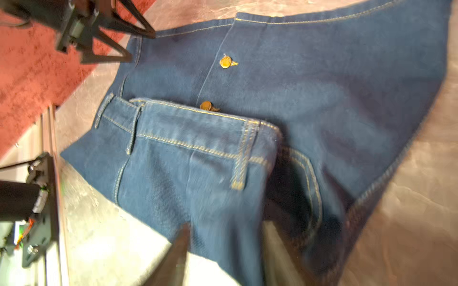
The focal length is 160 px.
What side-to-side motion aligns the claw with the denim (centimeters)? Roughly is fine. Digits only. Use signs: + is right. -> 10
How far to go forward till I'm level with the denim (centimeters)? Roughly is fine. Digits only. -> 10
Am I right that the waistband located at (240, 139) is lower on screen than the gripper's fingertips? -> no
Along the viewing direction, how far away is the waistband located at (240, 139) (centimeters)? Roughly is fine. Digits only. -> 15
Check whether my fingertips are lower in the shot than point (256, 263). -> no
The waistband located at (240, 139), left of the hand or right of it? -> right
